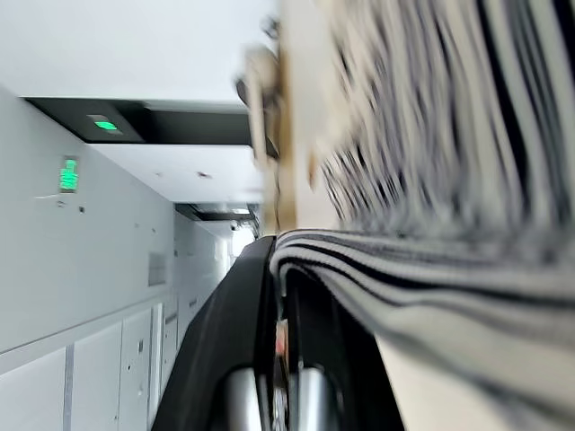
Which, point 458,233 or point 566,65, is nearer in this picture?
point 566,65

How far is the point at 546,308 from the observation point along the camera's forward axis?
0.236 ft

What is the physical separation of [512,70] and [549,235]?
0.052 metres

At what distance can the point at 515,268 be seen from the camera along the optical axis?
79 mm

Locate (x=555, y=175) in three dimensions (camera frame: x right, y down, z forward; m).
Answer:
(0.074, -0.015, 0.075)

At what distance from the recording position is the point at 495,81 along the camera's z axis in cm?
8.8

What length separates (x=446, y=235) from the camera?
10.0cm

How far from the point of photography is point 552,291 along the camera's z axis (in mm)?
71

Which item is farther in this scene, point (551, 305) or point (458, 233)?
point (458, 233)

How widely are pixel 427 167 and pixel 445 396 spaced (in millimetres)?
98

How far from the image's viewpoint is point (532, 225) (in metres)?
0.075

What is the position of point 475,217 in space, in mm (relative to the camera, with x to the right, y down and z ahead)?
(61, -4, 89)

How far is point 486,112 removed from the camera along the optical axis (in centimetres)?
9.2

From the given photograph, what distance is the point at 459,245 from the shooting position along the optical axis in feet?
0.314

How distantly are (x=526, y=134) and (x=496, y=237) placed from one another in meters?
0.032

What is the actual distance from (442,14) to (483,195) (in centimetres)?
7.4

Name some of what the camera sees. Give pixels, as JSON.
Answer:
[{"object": "striped sleeve", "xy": [431, 279]}]
